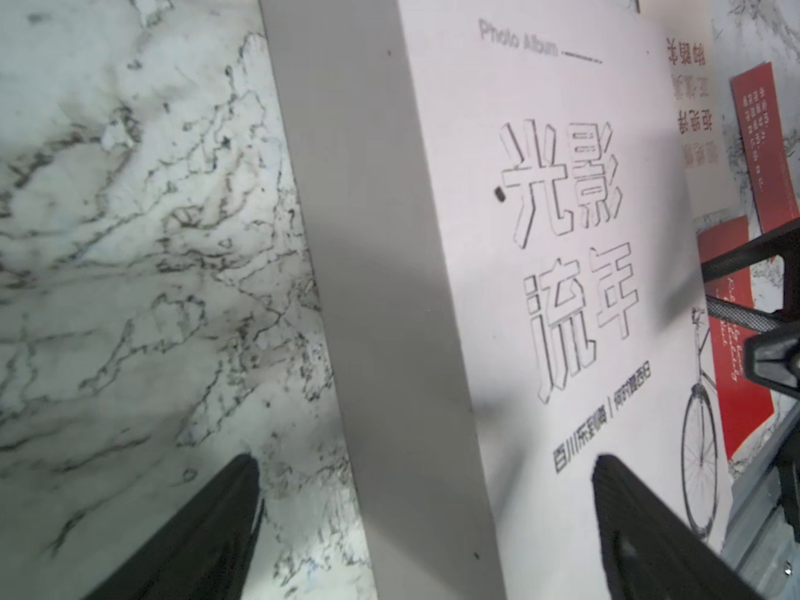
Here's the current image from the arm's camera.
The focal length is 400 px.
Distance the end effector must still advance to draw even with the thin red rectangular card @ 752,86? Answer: 28.3 centimeters
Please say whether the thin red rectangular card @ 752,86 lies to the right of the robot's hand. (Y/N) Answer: Y
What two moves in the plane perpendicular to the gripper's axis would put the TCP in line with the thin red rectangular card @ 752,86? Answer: right: 27.0 centimeters, up: 4.8 centimeters
